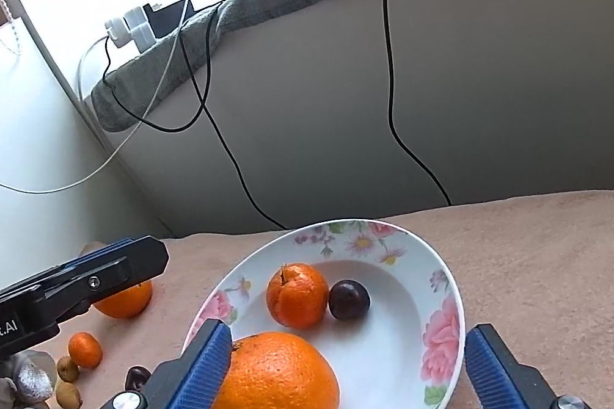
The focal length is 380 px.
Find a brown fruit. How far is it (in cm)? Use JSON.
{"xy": [68, 396], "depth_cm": 25.9}
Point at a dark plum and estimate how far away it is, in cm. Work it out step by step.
Pixel: (349, 300)
Opposite edges: (327, 300), (370, 300)
Size in pixels = 370 - 327 = 43 px
Actual size ≈ 2.6 cm
Distance = focal length × actual size / size in pixels = 380 × 2.6 / 43 = 23.0 cm
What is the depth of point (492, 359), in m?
0.092
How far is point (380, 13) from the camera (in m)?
0.306
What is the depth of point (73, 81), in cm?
46.2
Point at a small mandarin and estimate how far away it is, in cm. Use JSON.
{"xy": [85, 350], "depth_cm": 28.7}
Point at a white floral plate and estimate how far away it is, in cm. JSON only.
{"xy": [441, 332], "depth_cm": 17.6}
